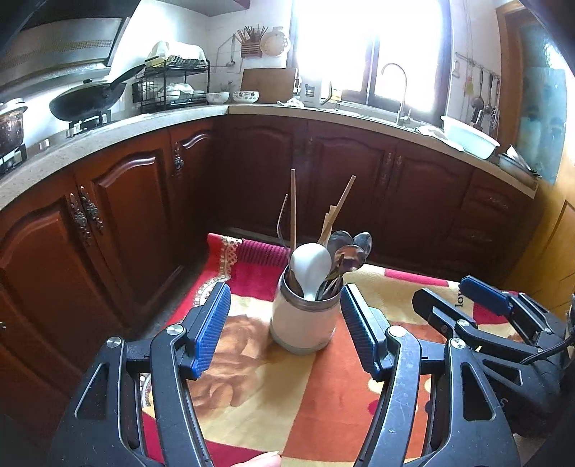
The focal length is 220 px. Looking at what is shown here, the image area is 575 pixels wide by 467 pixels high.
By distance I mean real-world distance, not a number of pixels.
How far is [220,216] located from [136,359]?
118.8cm

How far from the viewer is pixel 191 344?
76 millimetres

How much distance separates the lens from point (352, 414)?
225mm

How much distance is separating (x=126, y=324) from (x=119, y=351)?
2.649ft

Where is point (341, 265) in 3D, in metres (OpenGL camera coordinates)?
(0.073, -0.038, -0.273)

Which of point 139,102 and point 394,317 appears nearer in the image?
point 394,317

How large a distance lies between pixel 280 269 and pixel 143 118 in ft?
2.10

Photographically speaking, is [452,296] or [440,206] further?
[440,206]

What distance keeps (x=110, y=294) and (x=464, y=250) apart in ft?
5.22

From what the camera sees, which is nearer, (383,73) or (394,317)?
(394,317)

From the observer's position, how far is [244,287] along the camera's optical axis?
1.338ft

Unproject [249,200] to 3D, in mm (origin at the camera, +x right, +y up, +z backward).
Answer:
(-189, 187, -1178)

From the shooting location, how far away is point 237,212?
1.24m

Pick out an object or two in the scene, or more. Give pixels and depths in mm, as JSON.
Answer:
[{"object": "utensil holder", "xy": [304, 320], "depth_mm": 262}, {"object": "white spoon", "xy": [311, 268], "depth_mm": 287}, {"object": "patterned cloth", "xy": [252, 388], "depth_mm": 256}]

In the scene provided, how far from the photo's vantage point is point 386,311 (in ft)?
1.20

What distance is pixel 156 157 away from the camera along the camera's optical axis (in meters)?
0.63

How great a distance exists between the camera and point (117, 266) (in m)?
0.56

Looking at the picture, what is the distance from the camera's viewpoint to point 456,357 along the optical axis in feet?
0.19
